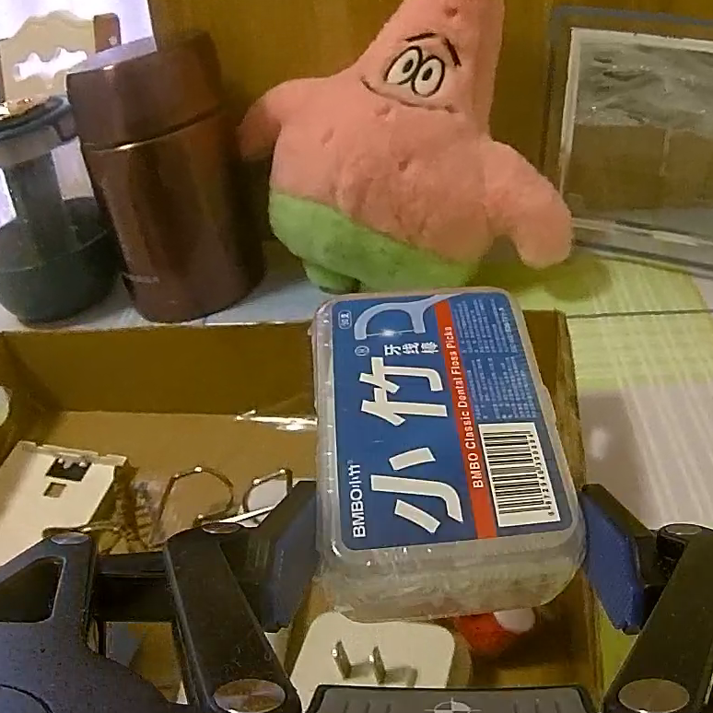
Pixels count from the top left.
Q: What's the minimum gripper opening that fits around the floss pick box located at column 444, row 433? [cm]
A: around 4.8 centimeters
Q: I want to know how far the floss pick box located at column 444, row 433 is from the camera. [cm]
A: around 13.8 centimeters
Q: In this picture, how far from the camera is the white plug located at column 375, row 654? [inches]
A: around 8.5 inches
